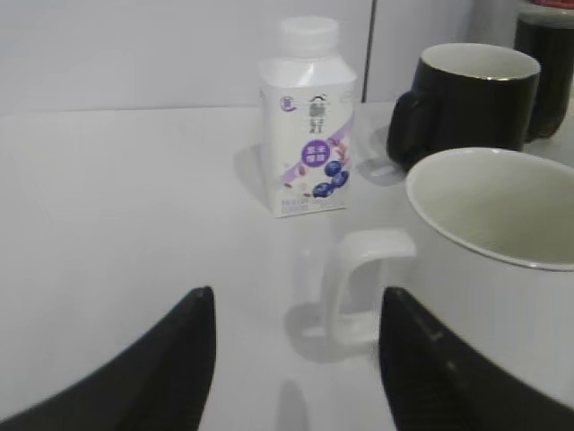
### how far ahead along the gripper direction is the white cup seen at column 502, row 243
Close to 9.1 cm.

### need to line the fingers up with the white cup seen at column 502, row 243, which way, left or right?
My answer: right.

